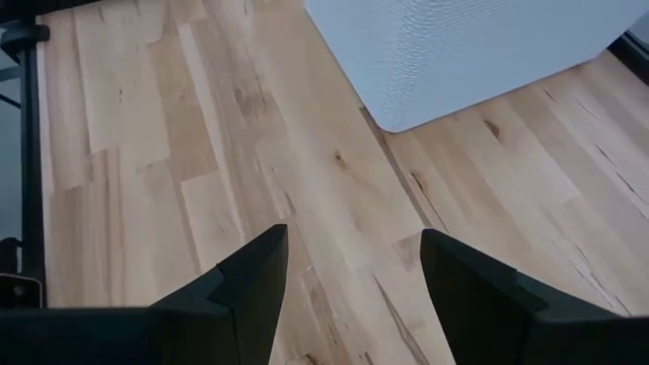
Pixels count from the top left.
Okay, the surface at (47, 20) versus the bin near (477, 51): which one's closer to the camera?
The closer one is the bin near (477, 51).
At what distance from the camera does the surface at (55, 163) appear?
I'd estimate 37.0 centimeters.
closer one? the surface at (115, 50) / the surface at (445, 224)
The surface at (445, 224).
